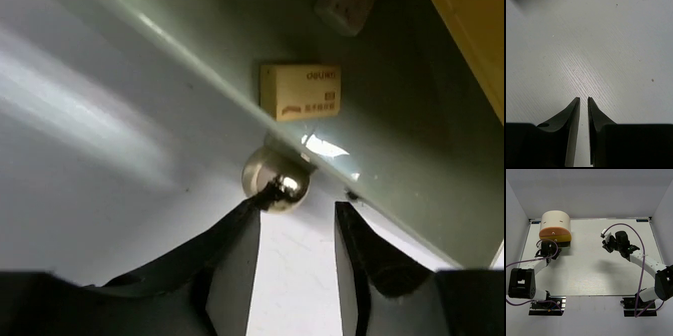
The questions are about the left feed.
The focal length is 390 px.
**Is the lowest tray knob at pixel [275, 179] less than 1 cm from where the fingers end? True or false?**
false

